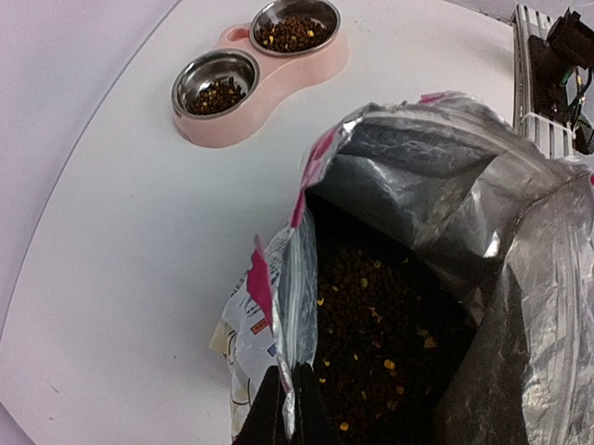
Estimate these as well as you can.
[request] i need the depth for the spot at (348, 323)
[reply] Maybe 251 millimeters.
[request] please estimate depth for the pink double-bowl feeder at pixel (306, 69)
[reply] Somewhere near 425 millimeters.
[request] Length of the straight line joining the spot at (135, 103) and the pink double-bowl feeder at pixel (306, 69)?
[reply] Close to 310 millimeters.
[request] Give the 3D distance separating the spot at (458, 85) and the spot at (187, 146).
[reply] Approximately 433 millimeters.
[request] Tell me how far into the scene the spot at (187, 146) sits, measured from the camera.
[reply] The spot at (187, 146) sits about 451 millimeters away.
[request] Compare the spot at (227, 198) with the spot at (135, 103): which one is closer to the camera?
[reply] The closer one is the spot at (227, 198).
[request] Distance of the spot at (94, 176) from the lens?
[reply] That's 467 millimeters.
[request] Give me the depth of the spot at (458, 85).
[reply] About 422 millimeters from the camera.
